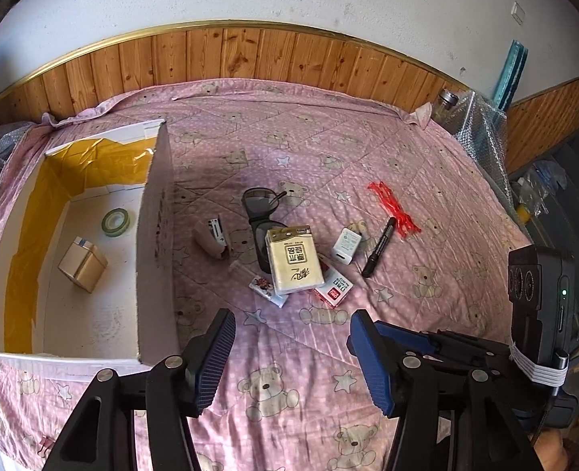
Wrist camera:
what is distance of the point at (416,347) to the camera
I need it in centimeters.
Around 16.5 cm

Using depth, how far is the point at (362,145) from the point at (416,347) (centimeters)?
Around 49.7 cm

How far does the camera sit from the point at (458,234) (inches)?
Around 16.9 in

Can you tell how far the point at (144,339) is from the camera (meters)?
Around 0.136 m

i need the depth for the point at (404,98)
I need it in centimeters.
Around 69.4 cm

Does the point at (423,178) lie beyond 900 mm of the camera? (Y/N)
N

